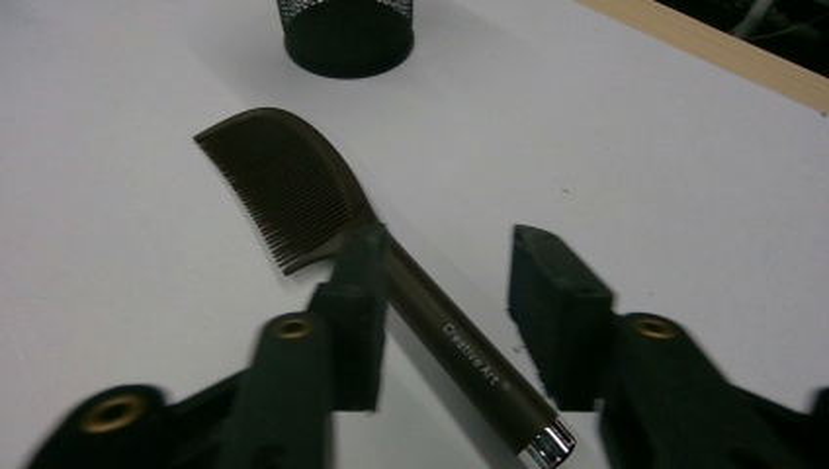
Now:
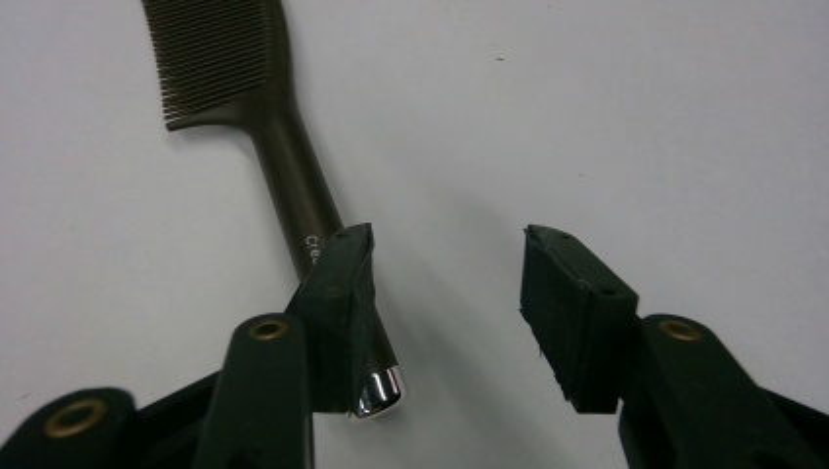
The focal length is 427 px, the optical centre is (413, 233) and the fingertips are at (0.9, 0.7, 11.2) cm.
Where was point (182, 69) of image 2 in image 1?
[284, 220]
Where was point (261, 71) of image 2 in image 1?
[345, 208]
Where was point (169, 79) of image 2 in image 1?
[275, 232]
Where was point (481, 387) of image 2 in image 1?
out of view
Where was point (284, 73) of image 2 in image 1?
[365, 205]
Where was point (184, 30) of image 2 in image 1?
[274, 191]
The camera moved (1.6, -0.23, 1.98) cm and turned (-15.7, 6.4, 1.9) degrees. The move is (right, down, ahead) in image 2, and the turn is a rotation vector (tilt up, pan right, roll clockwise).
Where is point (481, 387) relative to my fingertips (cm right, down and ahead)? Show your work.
In image 1: out of view, so can't triangulate
Depth ≈ 13.7 cm
Right of the camera = (x - centre x) × depth / focal length = (481 - 413) × 13.7 / 427 = 2.2 cm
Down from the camera = (y - centre y) × depth / focal length = (387 - 233) × 13.7 / 427 = 4.9 cm
Offset = (right, down, depth) - fingertips = (2.2, 4.9, 13.7) - (0.9, 0.7, 11.2) = (1.3, 4.2, 2.5) cm
Would closing now pinch that exact spot? no
